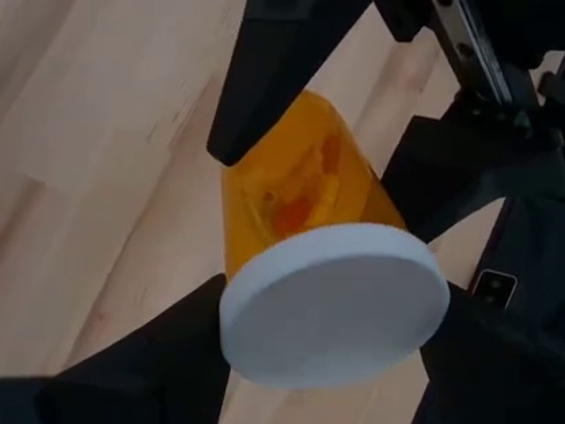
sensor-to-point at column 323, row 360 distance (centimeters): 9.1
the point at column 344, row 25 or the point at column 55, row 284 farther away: point at column 55, row 284
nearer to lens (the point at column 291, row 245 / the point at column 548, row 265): point at column 291, row 245
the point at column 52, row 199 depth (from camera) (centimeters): 32.4
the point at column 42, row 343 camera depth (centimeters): 32.6
